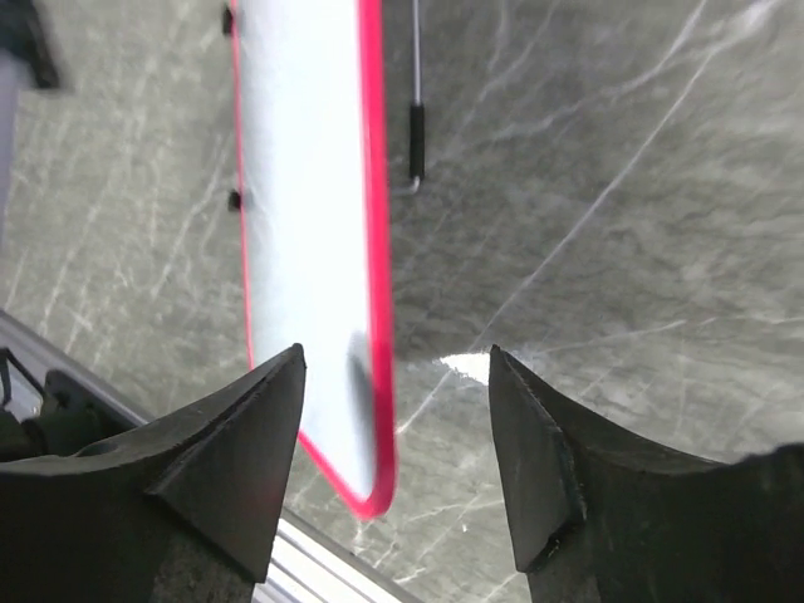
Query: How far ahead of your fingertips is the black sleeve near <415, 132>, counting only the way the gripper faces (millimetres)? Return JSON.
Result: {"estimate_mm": 236}
